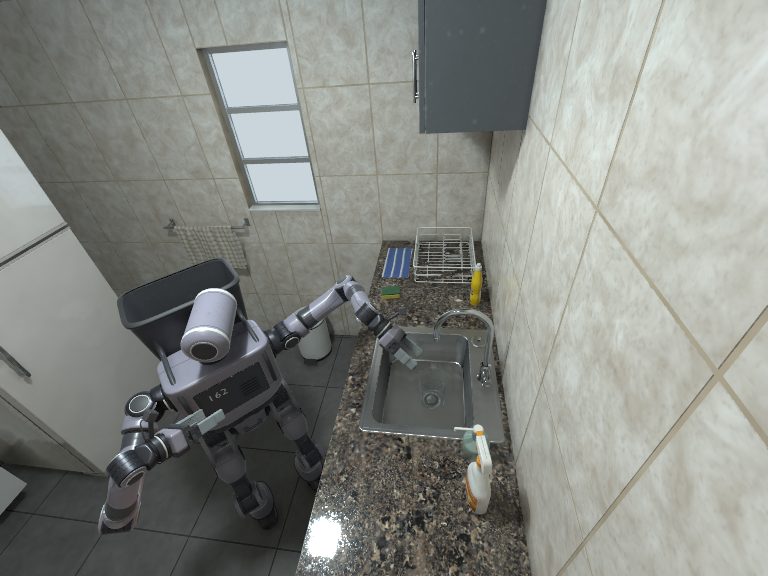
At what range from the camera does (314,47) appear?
5.579ft

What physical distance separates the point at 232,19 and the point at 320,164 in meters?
0.753

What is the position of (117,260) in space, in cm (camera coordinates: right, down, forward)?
(-205.6, -21.2, 274.8)

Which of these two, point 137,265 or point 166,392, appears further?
point 137,265

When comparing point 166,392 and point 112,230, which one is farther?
point 112,230

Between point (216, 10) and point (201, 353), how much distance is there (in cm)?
162.9

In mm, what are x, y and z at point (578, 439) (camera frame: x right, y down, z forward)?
(355, 276, 649)

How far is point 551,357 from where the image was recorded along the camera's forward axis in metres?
0.813

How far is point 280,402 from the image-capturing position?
5.312 feet

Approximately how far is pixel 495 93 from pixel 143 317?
142.8cm

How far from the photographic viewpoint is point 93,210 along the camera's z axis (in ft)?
8.135

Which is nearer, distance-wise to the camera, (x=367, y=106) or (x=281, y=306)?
(x=367, y=106)

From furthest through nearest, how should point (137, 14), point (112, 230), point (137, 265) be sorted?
point (137, 265) → point (112, 230) → point (137, 14)

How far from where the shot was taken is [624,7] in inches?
20.54

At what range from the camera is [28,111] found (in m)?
2.092

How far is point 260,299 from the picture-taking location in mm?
2805

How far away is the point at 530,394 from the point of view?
3.233ft

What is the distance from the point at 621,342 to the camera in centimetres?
50.7

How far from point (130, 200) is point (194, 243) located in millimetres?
496

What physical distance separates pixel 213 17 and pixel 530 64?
1.535 meters

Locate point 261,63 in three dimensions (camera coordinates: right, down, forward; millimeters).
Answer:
(-634, -1162, 1844)

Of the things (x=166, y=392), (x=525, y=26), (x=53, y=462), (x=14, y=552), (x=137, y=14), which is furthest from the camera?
(x=53, y=462)

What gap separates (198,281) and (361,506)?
1.011 meters
